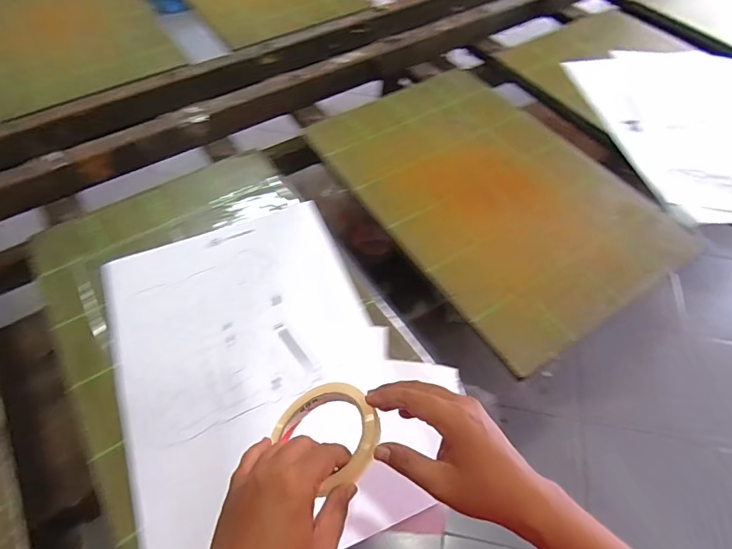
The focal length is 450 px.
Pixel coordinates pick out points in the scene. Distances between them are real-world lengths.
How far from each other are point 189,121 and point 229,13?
1.551 feet

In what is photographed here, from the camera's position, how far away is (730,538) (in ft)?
4.402

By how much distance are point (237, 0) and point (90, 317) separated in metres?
0.887

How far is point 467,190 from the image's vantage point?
2.446 feet

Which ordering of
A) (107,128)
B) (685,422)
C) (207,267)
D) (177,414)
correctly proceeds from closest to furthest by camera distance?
(177,414) < (207,267) < (107,128) < (685,422)

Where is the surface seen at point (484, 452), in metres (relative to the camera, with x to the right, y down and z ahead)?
(0.086, 0.129, 0.327)

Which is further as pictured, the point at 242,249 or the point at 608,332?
the point at 608,332

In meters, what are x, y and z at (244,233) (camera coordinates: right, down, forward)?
(-0.189, -0.063, 0.706)

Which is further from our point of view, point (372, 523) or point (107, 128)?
point (107, 128)

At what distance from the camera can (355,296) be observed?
639 mm

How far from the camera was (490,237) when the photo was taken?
0.705 metres

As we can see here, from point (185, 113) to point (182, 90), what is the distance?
0.395ft

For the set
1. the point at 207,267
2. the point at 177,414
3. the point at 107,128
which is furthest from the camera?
the point at 107,128

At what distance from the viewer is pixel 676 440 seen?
1502 millimetres

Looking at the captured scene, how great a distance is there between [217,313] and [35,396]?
2.399 ft

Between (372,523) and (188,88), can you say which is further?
(188,88)

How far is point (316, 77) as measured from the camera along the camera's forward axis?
0.899 meters

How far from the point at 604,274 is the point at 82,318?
74.0cm

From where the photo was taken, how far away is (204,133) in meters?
0.835

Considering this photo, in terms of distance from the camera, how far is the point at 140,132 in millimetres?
794

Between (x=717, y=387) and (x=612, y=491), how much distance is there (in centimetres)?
51.6

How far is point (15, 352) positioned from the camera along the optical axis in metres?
1.034

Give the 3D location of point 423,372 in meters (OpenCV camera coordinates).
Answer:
(0.073, 0.125, 0.574)
